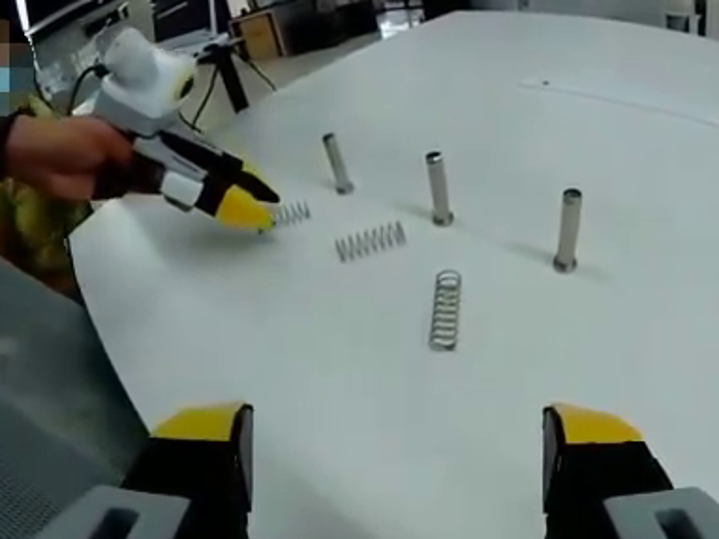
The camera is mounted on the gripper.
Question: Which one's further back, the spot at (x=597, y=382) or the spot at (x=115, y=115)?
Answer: The spot at (x=115, y=115), it's more distant.

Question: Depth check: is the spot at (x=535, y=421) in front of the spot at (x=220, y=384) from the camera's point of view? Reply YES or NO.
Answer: YES

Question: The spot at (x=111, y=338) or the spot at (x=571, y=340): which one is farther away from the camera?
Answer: the spot at (x=111, y=338)

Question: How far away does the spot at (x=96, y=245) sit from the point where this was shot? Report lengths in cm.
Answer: Close to 44.0 centimeters.

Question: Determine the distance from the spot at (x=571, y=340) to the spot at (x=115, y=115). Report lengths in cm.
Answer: Looks like 34.8 centimeters.

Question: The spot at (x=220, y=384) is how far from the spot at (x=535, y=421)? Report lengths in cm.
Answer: About 18.9 centimeters.

